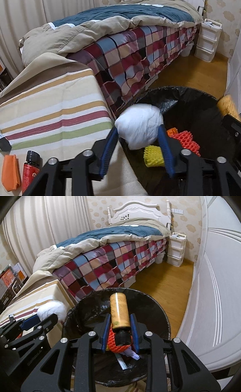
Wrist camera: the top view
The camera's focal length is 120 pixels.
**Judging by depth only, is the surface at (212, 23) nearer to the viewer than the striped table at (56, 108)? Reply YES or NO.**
NO

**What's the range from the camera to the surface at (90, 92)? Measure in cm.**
19.7 cm

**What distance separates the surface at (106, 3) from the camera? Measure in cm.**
194.4 cm

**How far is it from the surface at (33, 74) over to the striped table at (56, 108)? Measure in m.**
0.143 m

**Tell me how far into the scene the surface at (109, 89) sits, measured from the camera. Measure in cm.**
51.1 cm

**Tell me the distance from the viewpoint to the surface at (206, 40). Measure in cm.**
116.3 cm

